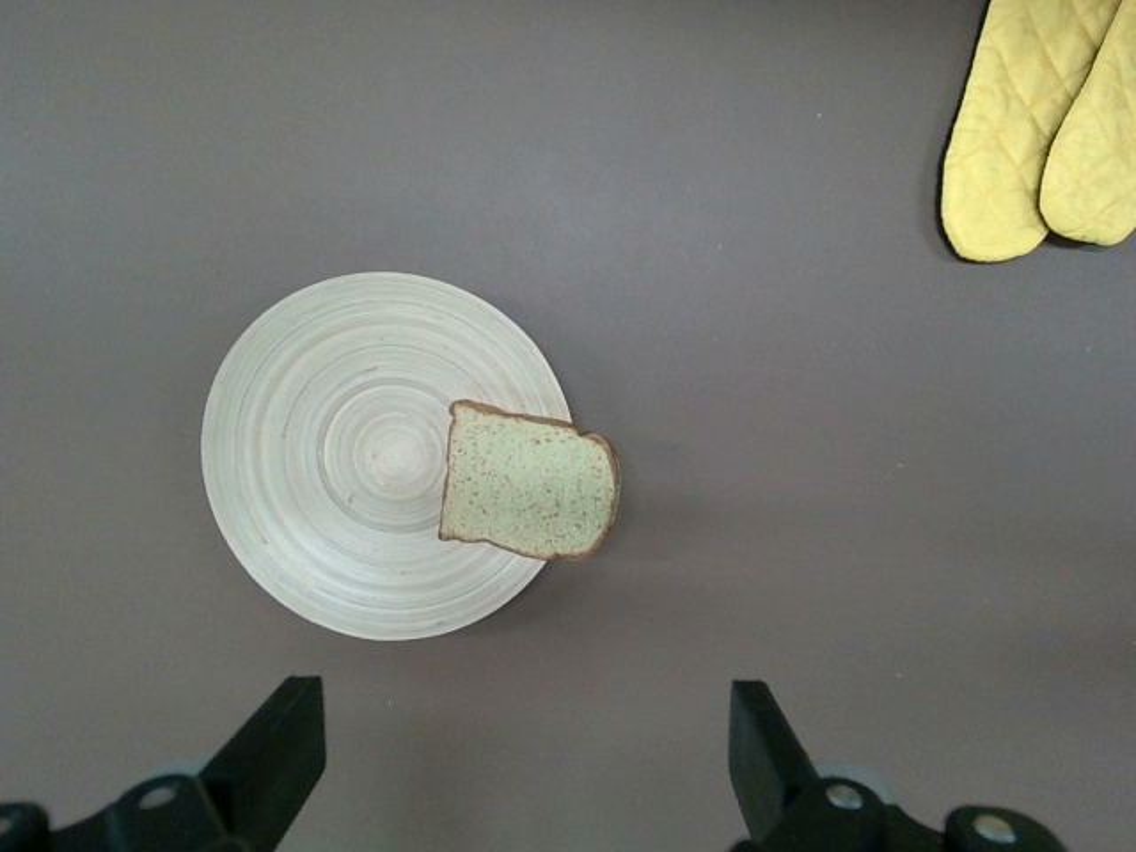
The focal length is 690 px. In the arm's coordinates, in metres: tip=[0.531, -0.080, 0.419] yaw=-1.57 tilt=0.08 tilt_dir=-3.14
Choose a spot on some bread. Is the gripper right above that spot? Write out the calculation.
Bread: pixel (529, 480)
Where the gripper would land: (560, 434)
Offset right in the image ≈ -0.025 m
Offset up in the image ≈ -0.036 m
Image right, in the arm's axes = (cos(yaw), sin(yaw)) = (cos(-1.57), sin(-1.57)) = (0.001, -1.000)
Image up, in the arm's axes = (-sin(yaw), cos(yaw)) = (1.000, 0.001)
Move = offset right × image right + offset up × image up = -0.025 × (0.001, -1.000) + (-0.036) × (1.000, 0.001) = (-0.036, 0.025) m
Goal = tip + move = (0.531, -0.080) + (-0.036, 0.025) = (0.495, -0.055) m
Distance to move = √((-0.036)² + 0.025²) = 0.044 m
Lined up (within 0.02 m)? 0.044 ≥ 0.02, so no
